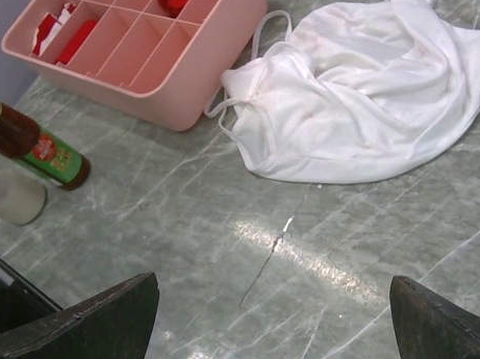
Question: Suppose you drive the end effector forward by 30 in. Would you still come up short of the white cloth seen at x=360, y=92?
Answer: no

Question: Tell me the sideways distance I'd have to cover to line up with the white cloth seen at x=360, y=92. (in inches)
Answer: right 3.2 in

